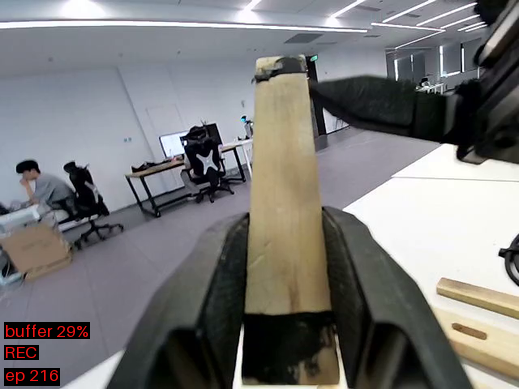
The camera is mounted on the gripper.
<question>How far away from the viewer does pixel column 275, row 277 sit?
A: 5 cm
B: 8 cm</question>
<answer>B: 8 cm</answer>
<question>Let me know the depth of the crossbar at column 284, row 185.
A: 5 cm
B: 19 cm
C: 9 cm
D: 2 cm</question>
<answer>C: 9 cm</answer>
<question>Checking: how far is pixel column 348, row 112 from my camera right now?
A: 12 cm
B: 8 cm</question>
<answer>A: 12 cm</answer>
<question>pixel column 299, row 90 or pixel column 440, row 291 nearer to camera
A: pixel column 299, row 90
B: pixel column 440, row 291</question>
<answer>A: pixel column 299, row 90</answer>
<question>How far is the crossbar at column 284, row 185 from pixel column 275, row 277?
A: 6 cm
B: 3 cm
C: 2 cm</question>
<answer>B: 3 cm</answer>
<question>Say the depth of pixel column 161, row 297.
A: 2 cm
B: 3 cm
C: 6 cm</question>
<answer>C: 6 cm</answer>
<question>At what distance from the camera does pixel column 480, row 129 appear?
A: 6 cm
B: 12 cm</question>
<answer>B: 12 cm</answer>
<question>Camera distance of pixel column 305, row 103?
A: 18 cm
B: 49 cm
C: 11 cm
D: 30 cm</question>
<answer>C: 11 cm</answer>
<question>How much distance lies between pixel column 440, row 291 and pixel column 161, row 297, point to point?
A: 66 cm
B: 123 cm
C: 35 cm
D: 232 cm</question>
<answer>C: 35 cm</answer>
